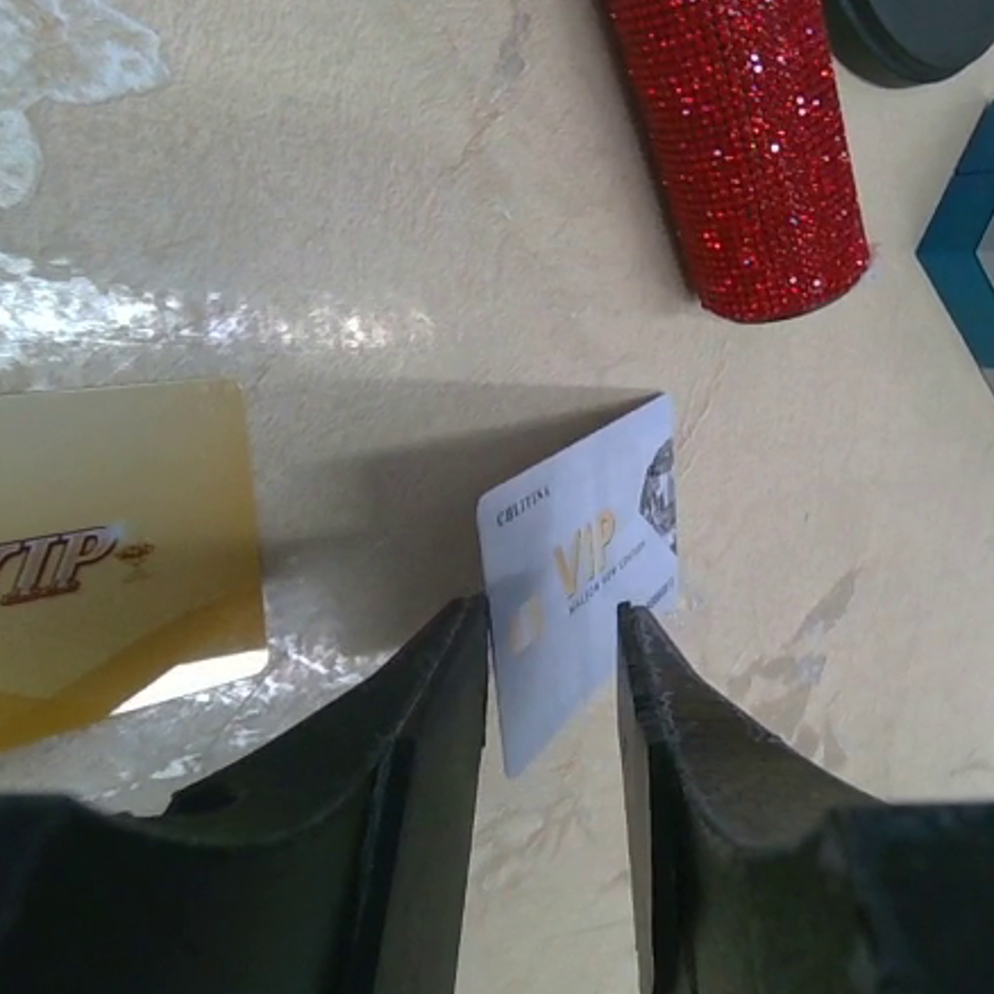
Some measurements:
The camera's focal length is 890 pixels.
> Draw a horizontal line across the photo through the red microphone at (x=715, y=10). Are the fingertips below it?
yes
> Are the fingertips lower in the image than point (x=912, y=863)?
no
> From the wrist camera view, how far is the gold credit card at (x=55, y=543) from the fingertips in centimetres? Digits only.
7.7
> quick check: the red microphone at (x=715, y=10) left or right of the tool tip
right
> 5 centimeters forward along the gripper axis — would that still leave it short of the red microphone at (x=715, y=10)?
yes
